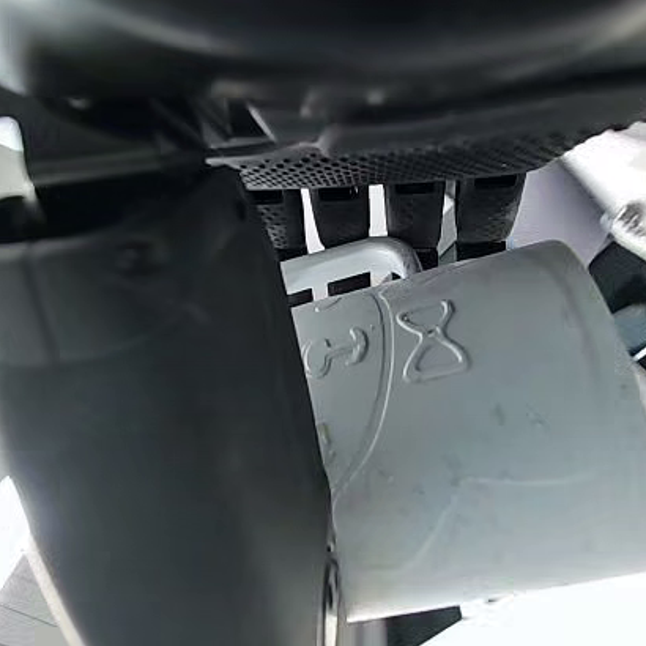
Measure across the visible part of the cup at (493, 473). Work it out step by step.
True size ≈ 6.2 cm
Edge pixels: (455, 265), (515, 592)
Size in pixels = √((515 − 455)² + (592 − 265)²) = 332 px
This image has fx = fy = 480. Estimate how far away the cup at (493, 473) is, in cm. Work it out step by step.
Distance from the camera = focal length × true size ÷ size in pixels = 480 × 6.2 ÷ 332 = 9.0 cm
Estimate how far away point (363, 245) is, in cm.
13.9
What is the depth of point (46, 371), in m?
0.046
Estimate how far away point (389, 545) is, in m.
0.080
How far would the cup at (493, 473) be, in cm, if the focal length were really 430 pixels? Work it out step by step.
Distance from the camera = focal length × true size ÷ size in pixels = 430 × 6.2 ÷ 332 = 8.0 cm
